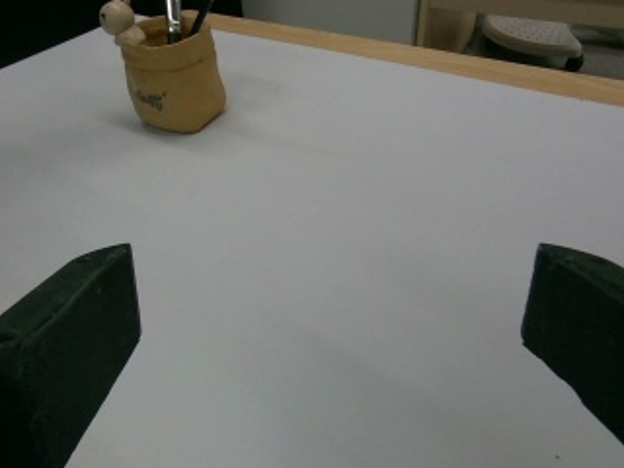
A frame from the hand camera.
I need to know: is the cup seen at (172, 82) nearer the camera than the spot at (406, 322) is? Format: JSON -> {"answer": false}
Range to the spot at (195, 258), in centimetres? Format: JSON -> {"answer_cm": 26}
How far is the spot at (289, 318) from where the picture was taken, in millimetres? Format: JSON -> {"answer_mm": 224}
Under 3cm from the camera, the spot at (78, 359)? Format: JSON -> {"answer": false}
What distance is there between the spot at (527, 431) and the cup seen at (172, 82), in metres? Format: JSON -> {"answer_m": 0.32}
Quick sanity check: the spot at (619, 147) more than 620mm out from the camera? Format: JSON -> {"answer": false}
